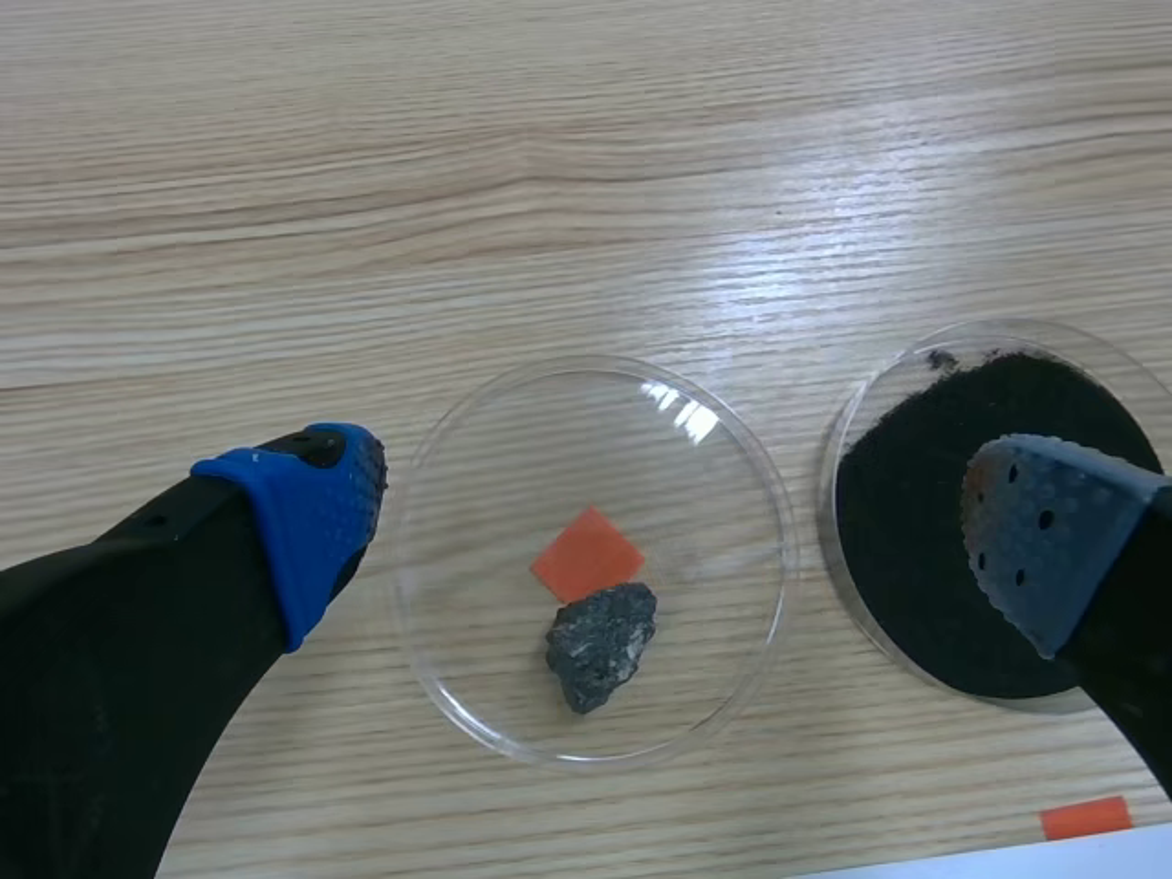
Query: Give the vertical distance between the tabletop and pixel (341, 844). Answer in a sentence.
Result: Pixel (341, 844) is 0.000 m above the tabletop.
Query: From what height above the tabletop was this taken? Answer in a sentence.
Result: The camera is 0.171 m above the tabletop.
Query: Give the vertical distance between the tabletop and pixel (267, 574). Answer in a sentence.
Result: Relative to the tabletop, the height of pixel (267, 574) is 0.082 m.
